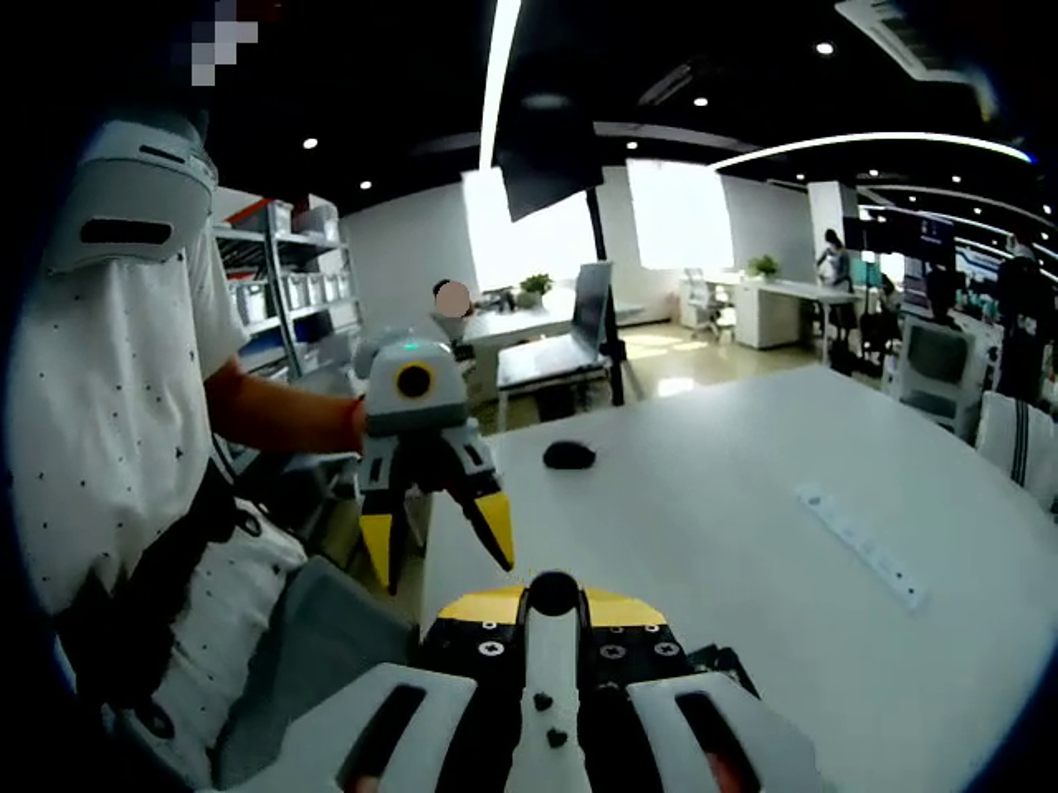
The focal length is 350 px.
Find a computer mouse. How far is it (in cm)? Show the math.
Location: (567, 455)
Opposite edges: (543, 455), (595, 455)
Apparent size = 595 − 543 = 52 px
Actual size ≈ 9.7 cm
Depth = focal length × actual size ÷ apparent size = 350 × 9.7 ÷ 52 = 65.3 cm
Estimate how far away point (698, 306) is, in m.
3.97
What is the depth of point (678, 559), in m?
0.41
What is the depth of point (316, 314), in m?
2.50
